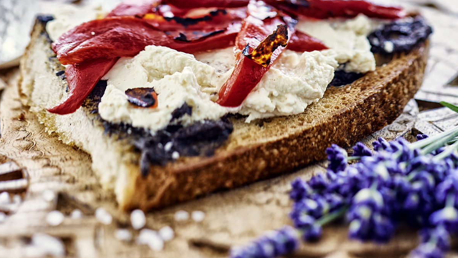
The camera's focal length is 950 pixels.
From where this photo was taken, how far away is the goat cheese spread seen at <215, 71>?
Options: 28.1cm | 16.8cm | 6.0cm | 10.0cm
28.1cm
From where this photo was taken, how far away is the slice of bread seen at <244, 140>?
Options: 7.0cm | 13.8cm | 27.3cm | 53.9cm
27.3cm
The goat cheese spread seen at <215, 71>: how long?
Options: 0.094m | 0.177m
0.094m
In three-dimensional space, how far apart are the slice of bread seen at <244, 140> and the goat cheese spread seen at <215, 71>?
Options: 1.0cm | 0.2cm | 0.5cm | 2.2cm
2.2cm
